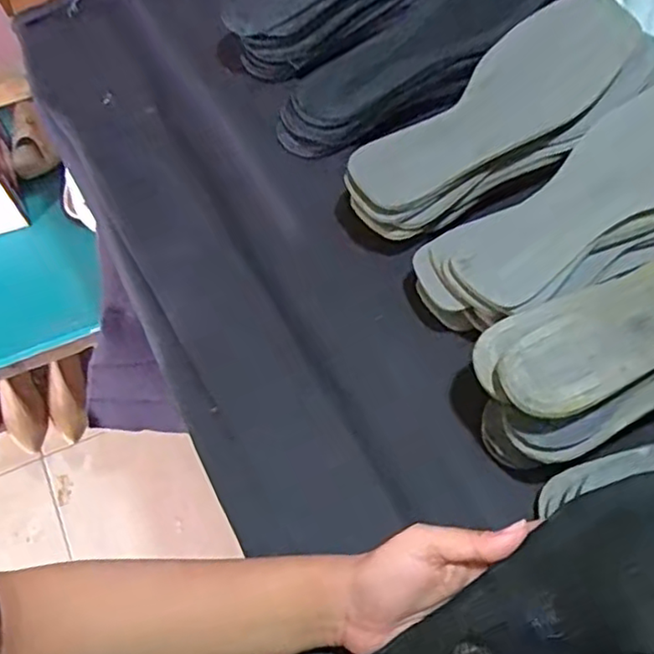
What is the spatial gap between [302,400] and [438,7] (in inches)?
15.41

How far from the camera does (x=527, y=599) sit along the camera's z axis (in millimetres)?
314

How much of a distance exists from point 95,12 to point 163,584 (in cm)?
57.8

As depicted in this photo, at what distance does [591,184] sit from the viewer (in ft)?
1.53

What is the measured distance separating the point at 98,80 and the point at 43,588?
0.45m

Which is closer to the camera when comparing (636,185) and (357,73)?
(636,185)

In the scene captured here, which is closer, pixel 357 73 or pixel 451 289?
pixel 451 289

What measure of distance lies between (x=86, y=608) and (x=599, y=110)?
1.611 ft

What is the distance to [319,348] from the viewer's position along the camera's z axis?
0.69m

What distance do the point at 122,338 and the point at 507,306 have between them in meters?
0.56

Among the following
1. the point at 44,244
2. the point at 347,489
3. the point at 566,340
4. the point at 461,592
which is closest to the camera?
the point at 461,592

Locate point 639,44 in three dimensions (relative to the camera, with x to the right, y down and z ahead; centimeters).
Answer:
(23.0, -20.5, 51.9)

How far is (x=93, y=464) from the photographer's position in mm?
1398

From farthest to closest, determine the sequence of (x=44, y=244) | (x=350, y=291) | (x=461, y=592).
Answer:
(x=44, y=244), (x=350, y=291), (x=461, y=592)

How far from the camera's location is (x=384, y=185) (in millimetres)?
466

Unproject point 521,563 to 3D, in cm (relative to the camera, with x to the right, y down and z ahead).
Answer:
(9.7, 11.9, 31.7)

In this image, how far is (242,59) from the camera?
2.019 feet

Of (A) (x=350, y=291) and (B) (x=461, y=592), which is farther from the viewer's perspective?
(A) (x=350, y=291)

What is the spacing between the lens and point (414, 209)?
1.559 ft

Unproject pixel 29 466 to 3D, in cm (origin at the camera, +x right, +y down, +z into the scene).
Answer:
(-66.2, 31.4, 140.5)

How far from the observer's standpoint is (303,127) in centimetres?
55.3

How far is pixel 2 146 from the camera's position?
0.92 metres
